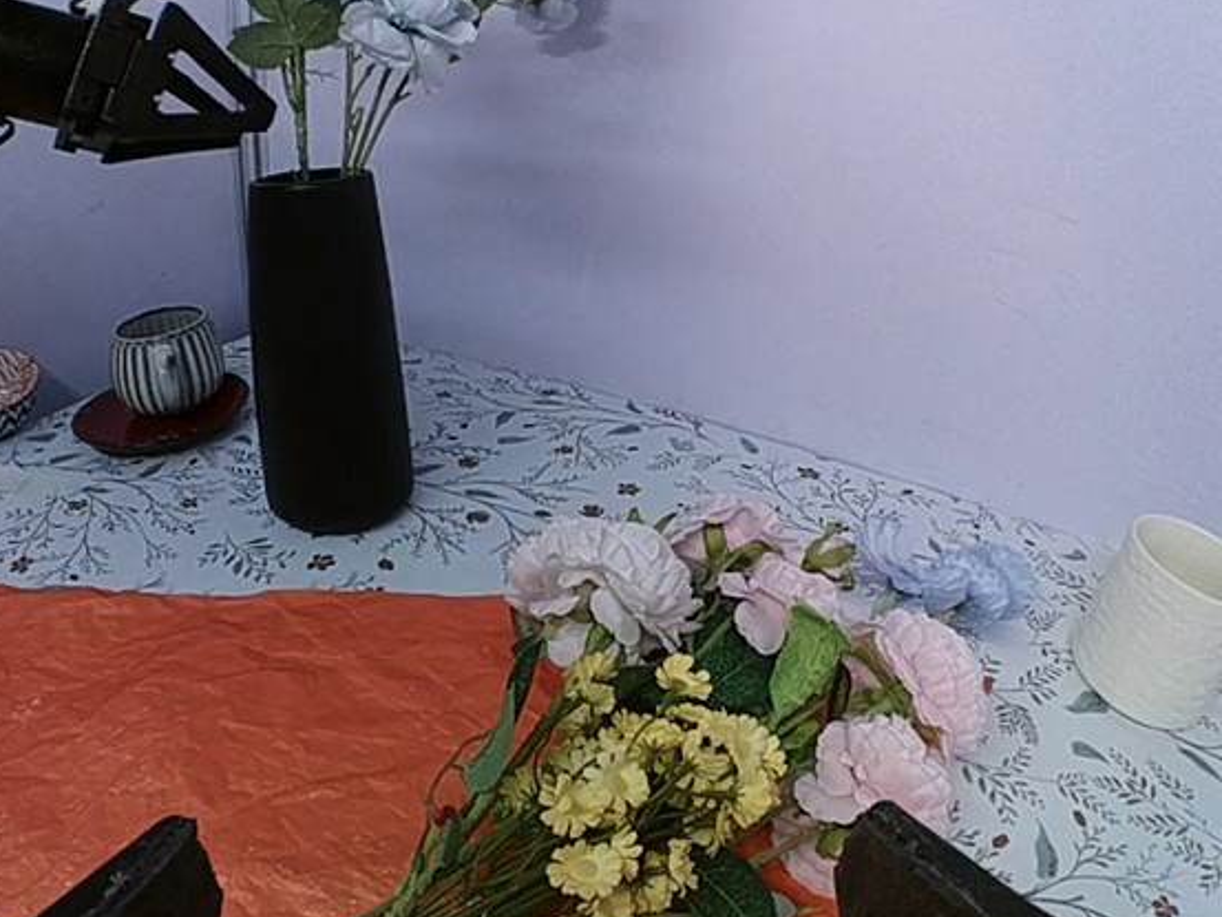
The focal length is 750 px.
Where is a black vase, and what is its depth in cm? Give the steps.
Position in the image: (330, 398)
Opposite edges: (255, 360), (398, 344)
Apparent size = √((398 - 255)² + (360 - 344)²) = 144 px
True size ≈ 8.5 cm
Depth = focal length · true size / apparent size = 750 · 8.5 / 144 = 44.3 cm
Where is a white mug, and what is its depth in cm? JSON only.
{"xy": [1145, 646], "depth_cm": 28.9}
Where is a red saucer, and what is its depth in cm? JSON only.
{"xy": [104, 425], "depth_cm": 56.5}
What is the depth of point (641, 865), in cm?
22.7
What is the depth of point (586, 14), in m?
0.527
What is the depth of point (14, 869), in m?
0.229
